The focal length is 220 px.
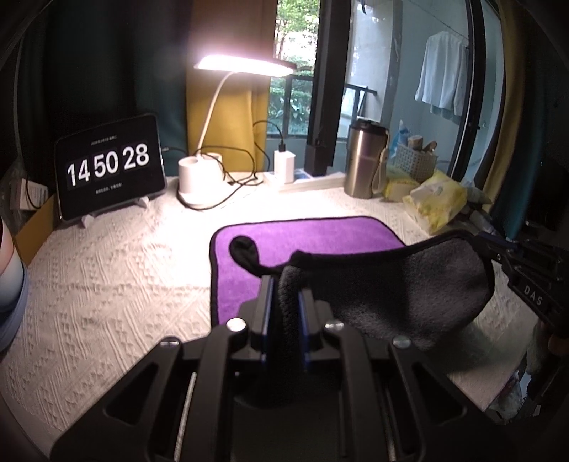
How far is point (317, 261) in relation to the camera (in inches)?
5.53

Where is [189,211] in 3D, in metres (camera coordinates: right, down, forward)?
(-0.165, -0.033, 0.363)

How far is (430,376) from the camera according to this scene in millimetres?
47

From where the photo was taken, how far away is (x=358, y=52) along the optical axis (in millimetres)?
1842

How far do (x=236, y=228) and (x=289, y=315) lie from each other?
24.1 centimetres

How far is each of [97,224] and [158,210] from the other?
133 millimetres

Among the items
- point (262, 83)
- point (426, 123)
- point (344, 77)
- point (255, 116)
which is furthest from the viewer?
point (426, 123)

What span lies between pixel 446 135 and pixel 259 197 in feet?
7.228

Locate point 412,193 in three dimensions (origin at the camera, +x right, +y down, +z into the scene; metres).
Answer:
(0.240, -0.069, 0.348)

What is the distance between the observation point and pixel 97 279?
0.692 feet

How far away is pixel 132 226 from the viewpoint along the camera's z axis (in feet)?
1.024

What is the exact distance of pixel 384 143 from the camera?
0.381m

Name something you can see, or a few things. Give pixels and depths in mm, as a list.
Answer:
- steel tumbler [364,159]: 408 mm
- lit desk lamp [203,177]: 393 mm
- tablet clock [111,166]: 321 mm
- dark grey underside [408,284]: 167 mm

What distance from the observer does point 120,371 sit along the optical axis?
13.1 centimetres

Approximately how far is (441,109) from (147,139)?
2094mm

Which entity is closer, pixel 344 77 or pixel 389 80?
pixel 344 77

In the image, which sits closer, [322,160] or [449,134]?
[322,160]

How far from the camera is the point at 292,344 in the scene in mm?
100
